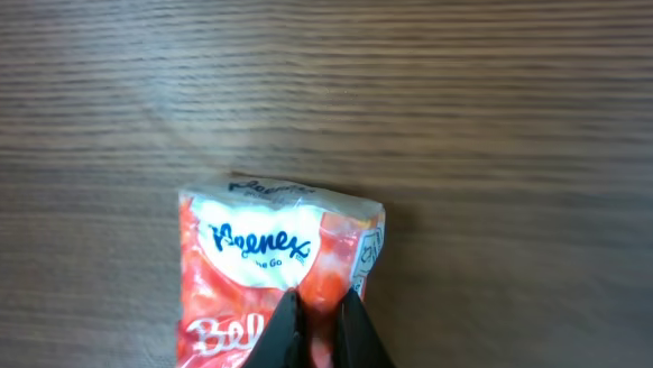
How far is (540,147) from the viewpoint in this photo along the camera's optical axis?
4.06 inches

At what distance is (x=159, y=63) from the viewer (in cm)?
12.0

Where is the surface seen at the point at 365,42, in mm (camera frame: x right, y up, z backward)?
(11, 42, -108)

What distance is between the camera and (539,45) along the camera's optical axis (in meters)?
0.100

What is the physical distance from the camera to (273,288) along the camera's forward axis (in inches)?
3.67

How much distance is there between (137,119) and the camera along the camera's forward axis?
0.405ft

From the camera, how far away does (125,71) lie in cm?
12.2

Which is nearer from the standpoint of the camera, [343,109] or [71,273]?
[343,109]

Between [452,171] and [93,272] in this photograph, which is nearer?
[452,171]

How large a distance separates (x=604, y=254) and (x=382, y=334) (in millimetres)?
69

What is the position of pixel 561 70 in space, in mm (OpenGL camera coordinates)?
(65, 31, -100)

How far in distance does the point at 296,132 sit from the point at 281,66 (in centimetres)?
2.1

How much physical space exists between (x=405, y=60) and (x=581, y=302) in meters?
0.088

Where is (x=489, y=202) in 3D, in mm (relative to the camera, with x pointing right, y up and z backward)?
(48, -5, -107)

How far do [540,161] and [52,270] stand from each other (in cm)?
17.4

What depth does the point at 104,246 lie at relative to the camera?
0.132m

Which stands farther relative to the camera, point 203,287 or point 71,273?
point 71,273

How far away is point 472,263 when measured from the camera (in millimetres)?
110

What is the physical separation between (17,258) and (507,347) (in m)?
0.179

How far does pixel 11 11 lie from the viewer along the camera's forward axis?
0.127 metres

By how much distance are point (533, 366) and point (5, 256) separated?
193 millimetres
